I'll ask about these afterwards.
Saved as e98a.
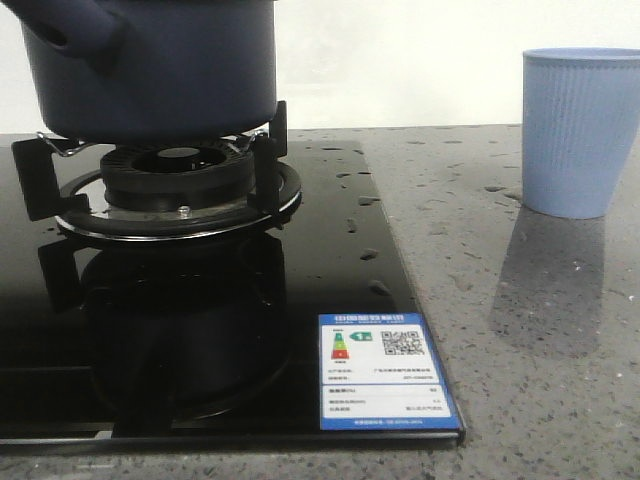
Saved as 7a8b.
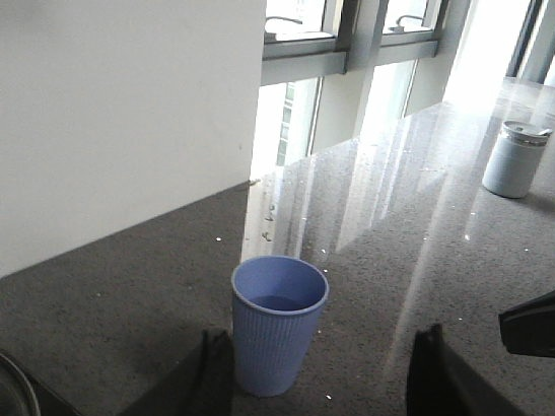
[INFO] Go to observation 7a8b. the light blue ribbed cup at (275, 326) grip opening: 2.8 in.
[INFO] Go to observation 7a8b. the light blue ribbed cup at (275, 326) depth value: 15.4 in.
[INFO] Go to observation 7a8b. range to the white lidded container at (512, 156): 36.7 in.
